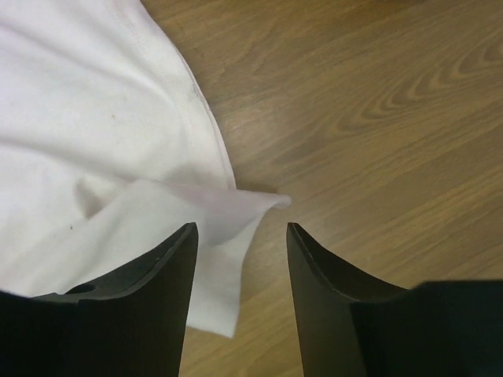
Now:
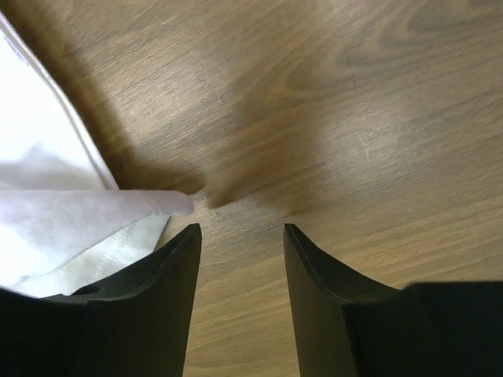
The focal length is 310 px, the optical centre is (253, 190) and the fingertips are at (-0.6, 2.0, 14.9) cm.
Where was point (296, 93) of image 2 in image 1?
[341, 132]
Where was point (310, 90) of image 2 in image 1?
[349, 131]
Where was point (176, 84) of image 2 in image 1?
[274, 124]
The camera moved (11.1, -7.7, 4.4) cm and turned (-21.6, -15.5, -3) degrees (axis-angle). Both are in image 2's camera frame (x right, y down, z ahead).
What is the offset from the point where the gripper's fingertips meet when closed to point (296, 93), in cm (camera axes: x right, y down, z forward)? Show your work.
Same point in image 1: (341, 132)
Lens distortion: small
Corrected for the turn = (341, 132) rotated by (21.6, 15.5, 3) degrees = (477, -16)
Disparity in x = 477 - 296 = 181 px
Pixels from centre = 477 - 253 = 224 px
Depth = (focal length * move right - pixels from centre * move ahead) / disparity = (310 * 11.1 - 224 * 4.4) / 181 = (3441 - 985.6) / 181 = 2455.4 / 181 = 13.6 cm
Right of the camera = (x - centre x) * depth / focal length = (296 - 253) * 13.6 / 310 = 1.9 cm
Down from the camera = (y - centre y) * depth / focal length = (93 - 190) * 13.6 / 310 = -4.3 cm
From the fingertips = (right, down, depth) - fingertips = (1.9, -4.3, 13.6) - (-0.6, 2.0, 14.9) = (2.5, -6.3, -1.3) cm
If I closed now, would that point be between the fingertips? no
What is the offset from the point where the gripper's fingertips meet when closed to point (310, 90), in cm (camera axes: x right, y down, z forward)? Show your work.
Same point in image 1: (349, 131)
Lens distortion: small
Corrected for the turn = (349, 131) rotated by (21.6, 15.5, 3) degrees = (489, -19)
Disparity in x = 489 - 310 = 179 px
Pixels from centre = 489 - 253 = 236 px
Depth = (focal length * move right - pixels from centre * move ahead) / disparity = (310 * 11.1 - 236 * 4.4) / 179 = (3441 - 1038.4) / 179 = 2402.6 / 179 = 13.4 cm
Right of the camera = (x - centre x) * depth / focal length = (310 - 253) * 13.4 / 310 = 2.5 cm
Down from the camera = (y - centre y) * depth / focal length = (90 - 190) * 13.4 / 310 = -4.3 cm
From the fingertips = (right, down, depth) - fingertips = (2.5, -4.3, 13.4) - (-0.6, 2.0, 14.9) = (3.1, -6.3, -1.5) cm
If I closed now, would that point be between the fingertips? no
